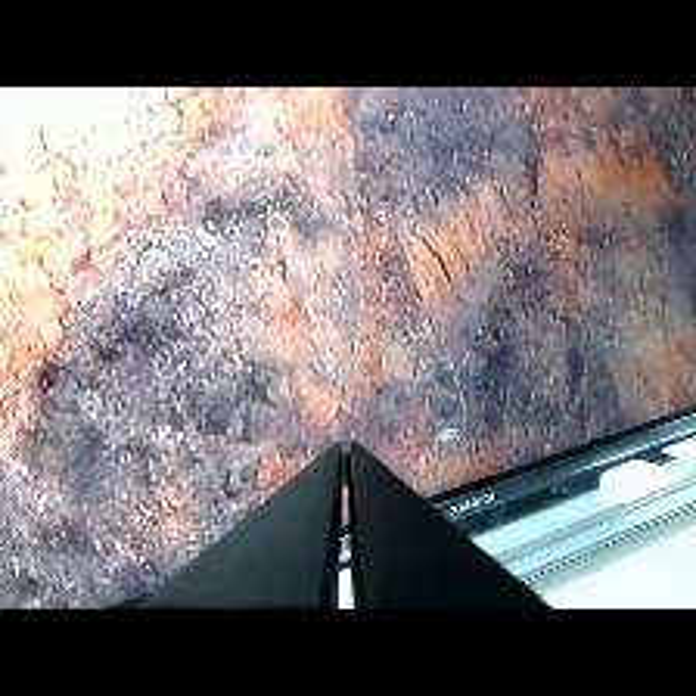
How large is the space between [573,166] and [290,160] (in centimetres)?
15.7

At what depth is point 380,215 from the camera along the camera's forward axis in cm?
33.4

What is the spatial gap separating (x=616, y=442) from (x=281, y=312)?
22.0 cm

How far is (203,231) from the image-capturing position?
0.980ft

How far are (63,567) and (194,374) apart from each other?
0.09 m

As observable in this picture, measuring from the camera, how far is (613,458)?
419 millimetres

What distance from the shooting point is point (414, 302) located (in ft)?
1.14

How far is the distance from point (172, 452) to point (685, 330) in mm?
304

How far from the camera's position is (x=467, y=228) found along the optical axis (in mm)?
356

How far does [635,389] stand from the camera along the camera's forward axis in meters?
0.42

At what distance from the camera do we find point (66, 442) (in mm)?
286

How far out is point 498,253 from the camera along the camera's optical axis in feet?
1.20

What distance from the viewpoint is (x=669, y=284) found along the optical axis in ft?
1.38

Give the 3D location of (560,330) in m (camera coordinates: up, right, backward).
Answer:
(0.015, 0.124, -0.390)

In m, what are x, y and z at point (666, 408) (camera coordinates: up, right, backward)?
(-0.028, 0.199, -0.434)

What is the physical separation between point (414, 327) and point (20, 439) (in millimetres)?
177

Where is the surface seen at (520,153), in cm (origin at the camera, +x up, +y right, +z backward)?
(10.1, 9.6, -36.4)

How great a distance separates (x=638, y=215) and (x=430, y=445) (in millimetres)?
174
